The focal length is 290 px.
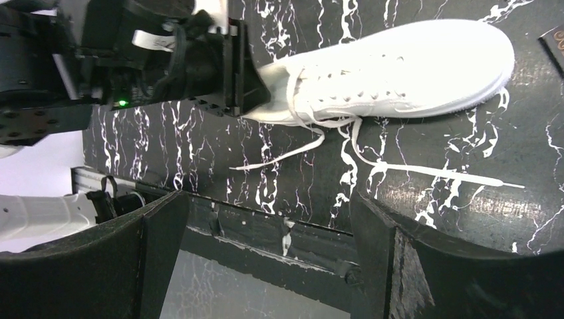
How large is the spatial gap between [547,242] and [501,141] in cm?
11.5

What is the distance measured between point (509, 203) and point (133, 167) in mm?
684

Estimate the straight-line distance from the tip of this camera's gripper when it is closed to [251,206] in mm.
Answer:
353

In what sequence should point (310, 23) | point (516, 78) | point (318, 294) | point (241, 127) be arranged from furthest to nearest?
point (241, 127)
point (318, 294)
point (310, 23)
point (516, 78)

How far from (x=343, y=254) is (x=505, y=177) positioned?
22.3 cm

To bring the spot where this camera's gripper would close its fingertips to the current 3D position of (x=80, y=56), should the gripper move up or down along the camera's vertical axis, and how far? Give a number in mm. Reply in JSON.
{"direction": "up", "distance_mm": 91}

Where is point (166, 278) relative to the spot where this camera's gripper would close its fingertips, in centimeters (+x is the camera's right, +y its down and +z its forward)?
(-4.0, 3.1, -3.0)

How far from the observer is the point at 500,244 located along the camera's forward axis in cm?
32.0

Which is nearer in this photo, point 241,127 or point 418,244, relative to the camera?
point 418,244

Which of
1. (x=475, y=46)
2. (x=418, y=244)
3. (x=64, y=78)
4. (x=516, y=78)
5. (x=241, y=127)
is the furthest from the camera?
(x=241, y=127)

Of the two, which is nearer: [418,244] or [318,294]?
[418,244]

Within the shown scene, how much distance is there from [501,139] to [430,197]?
0.10 metres

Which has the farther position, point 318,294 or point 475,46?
point 318,294

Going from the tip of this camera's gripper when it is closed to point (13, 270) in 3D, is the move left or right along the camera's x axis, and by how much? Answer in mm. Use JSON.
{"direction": "left", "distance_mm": 40}

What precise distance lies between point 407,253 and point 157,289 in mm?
92

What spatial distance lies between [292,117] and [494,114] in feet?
0.72

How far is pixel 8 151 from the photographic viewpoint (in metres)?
0.21

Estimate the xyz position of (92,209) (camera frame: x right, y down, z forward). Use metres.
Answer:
(-0.340, 0.084, 0.513)

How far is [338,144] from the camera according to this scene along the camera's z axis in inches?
15.87

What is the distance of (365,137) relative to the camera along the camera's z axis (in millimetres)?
384

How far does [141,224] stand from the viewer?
0.322 feet

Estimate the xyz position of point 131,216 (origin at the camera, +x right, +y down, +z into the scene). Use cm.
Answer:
(-5.5, 1.9, 10.4)

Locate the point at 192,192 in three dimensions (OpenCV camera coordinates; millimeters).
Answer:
(-177, 59, 565)

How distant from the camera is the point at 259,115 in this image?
36.2cm

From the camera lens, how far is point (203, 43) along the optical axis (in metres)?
0.28

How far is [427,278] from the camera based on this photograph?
0.235 feet

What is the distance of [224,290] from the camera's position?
552 millimetres
